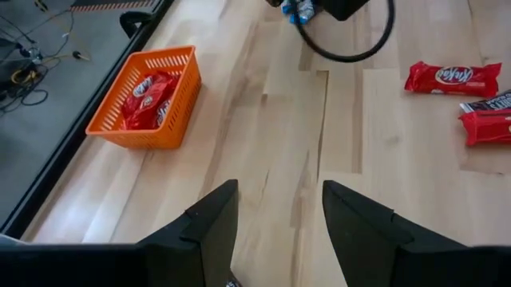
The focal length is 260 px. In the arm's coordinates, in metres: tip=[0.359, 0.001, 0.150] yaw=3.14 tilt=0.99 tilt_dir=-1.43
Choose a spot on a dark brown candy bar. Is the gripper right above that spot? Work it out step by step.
Dark brown candy bar: at (499, 103)
Where the gripper would land: (307, 267)
Offset right in the picture ≈ 0.214 m
Offset up in the picture ≈ 0.141 m
Picture right, in the arm's axes = (cos(yaw), sin(yaw)) = (cos(3.14), sin(3.14)) = (-1.000, 0.002)
Picture up, in the arm's axes = (-sin(yaw), cos(yaw)) = (-0.002, -1.000)
Move = offset right * picture right + offset up * picture up = 0.214 * (-1.000, 0.002) + 0.141 * (-0.002, -1.000) = (-0.214, -0.141) m
Target = tip + move = (0.359, 0.001) + (-0.214, -0.141) = (0.145, -0.140) m
Distance to move = sqrt((-0.214)^2 + (-0.141)^2) = 0.256 m
Lined up (within 0.02 m)? 0.256 >= 0.02, so no
